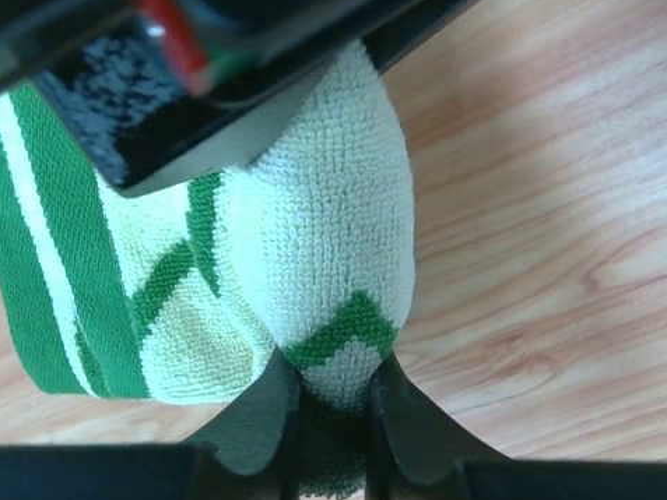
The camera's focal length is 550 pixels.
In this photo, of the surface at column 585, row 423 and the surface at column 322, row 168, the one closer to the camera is the surface at column 322, row 168.
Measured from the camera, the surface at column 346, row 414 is 11.1 cm away.
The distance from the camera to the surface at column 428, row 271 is 14.2 cm.
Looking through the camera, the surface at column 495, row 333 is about 14.2 cm away.
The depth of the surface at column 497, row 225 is 13.4 cm.
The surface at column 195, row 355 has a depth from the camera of 14.7 cm.
